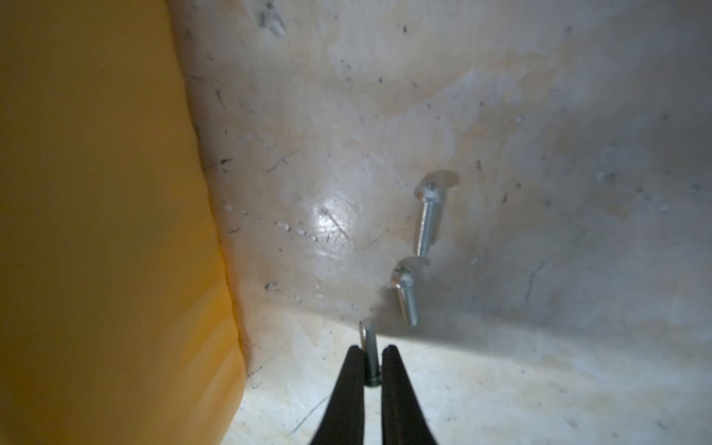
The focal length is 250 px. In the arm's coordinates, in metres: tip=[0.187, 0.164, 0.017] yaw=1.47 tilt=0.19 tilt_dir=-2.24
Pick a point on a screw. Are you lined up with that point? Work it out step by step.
Screw: pixel (367, 328)
Going straight down, the gripper lands at: (365, 337)
Gap right in the picture ≈ 0.001 m
Gap up in the picture ≈ 0.007 m
Picture right, in the arm's axes = (cos(yaw), sin(yaw)) = (cos(1.47), sin(1.47)) = (0.101, 0.995)
Picture up, in the arm's axes = (-sin(yaw), cos(yaw)) = (-0.995, 0.101)
Move = gap right × picture right + gap up × picture up = 0.001 × (0.101, 0.995) + 0.007 × (-0.995, 0.101) = (-0.007, 0.002) m
Goal = tip + move = (0.187, 0.164) + (-0.007, 0.002) = (0.180, 0.166) m
Length of the move = √((-0.007)² + 0.002²) = 0.007 m
Lined up (within 0.02 m)? 0.007 < 0.02, so yes
